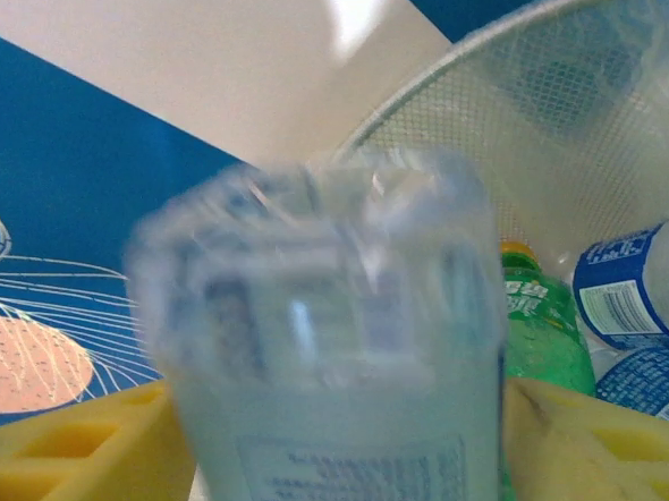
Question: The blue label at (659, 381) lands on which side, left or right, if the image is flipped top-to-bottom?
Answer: Right.

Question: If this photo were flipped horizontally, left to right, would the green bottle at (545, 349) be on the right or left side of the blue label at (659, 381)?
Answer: Right.

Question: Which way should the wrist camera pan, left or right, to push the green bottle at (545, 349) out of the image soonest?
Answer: Left.

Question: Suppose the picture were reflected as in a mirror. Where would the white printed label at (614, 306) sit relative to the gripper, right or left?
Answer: Left.

